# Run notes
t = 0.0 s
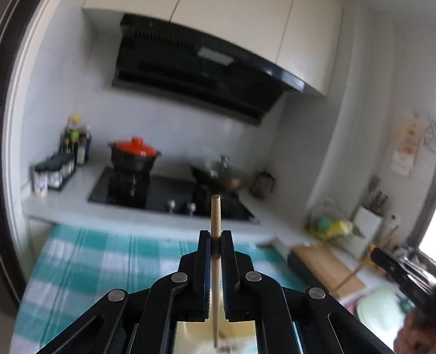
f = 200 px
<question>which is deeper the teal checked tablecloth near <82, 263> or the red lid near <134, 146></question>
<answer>the red lid</answer>
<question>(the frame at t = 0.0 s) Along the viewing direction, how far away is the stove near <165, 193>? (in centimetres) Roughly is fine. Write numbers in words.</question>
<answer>ninety-three centimetres</answer>
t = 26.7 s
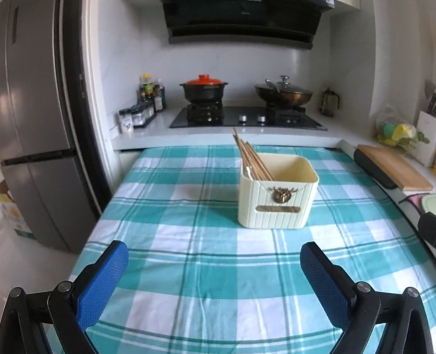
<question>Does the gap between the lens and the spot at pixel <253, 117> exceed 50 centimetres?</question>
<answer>yes</answer>
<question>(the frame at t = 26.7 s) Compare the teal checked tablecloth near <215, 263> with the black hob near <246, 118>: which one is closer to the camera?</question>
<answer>the teal checked tablecloth</answer>
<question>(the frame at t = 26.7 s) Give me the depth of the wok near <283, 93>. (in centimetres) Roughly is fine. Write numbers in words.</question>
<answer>eighty-eight centimetres</answer>
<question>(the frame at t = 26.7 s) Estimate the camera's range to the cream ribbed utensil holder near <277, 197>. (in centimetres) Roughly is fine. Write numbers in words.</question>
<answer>thirty-nine centimetres</answer>
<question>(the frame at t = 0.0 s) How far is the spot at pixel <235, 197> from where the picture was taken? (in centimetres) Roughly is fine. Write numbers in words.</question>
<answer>one hundred two centimetres</answer>
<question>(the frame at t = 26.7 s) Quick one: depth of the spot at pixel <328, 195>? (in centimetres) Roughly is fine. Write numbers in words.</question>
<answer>fifty-three centimetres</answer>
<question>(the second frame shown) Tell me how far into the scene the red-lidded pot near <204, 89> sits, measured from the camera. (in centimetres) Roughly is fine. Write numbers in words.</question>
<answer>ninety-three centimetres</answer>
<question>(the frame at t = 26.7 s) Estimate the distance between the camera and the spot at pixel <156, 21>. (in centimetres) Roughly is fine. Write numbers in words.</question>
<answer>ninety-eight centimetres</answer>
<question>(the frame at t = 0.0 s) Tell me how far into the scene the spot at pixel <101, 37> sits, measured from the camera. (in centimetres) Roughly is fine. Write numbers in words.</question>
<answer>eighty centimetres</answer>
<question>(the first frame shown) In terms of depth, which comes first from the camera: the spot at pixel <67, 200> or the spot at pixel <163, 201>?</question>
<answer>the spot at pixel <67, 200></answer>
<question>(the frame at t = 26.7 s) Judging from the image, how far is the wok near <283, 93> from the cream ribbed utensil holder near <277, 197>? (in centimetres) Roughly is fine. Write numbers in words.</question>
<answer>sixty-nine centimetres</answer>
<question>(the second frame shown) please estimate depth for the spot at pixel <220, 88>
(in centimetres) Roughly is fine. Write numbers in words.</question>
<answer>ninety-seven centimetres</answer>
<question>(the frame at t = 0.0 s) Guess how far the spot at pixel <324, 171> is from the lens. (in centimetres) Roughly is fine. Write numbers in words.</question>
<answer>ninety-seven centimetres</answer>
